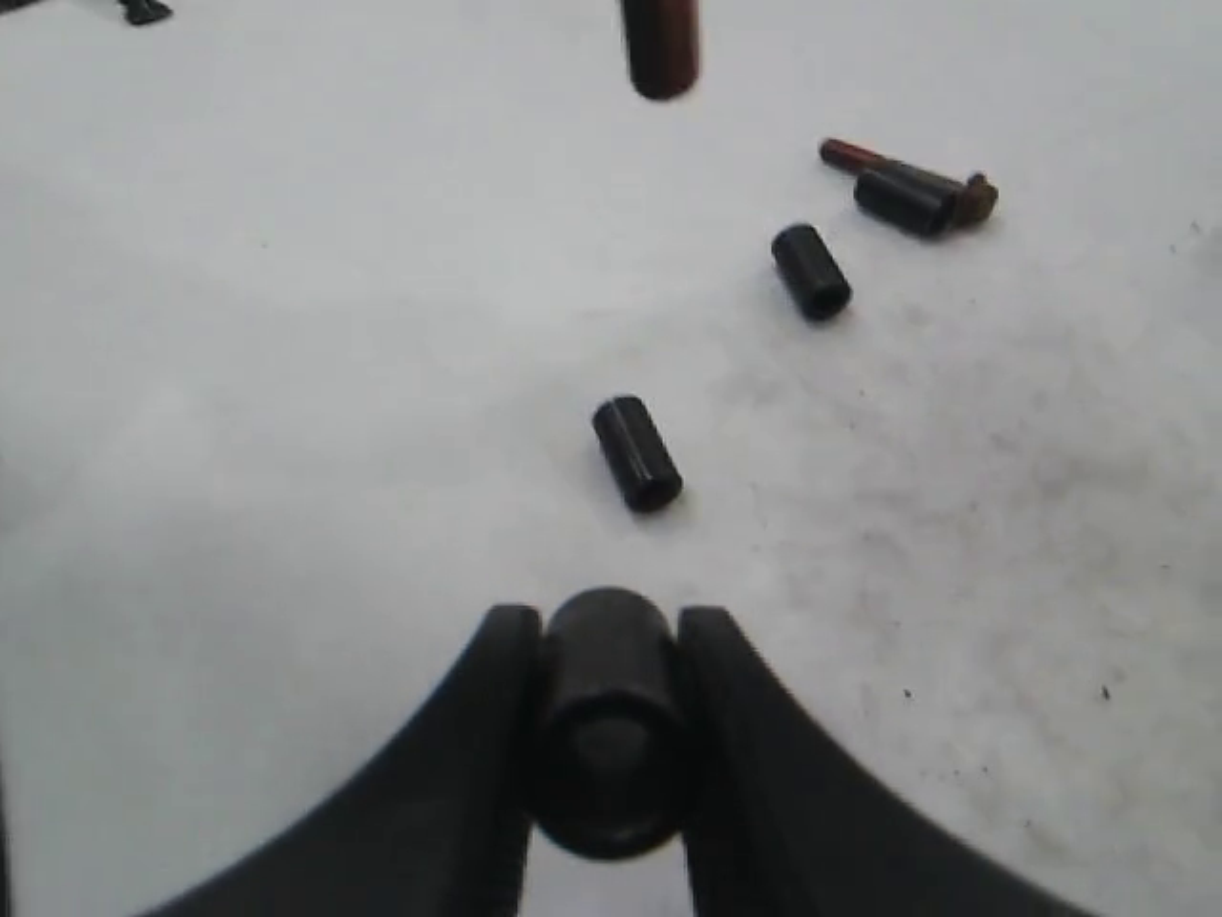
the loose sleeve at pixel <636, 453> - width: 0.018 metres
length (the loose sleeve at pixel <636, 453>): 0.039 metres
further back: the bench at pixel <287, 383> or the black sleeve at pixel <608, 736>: the bench
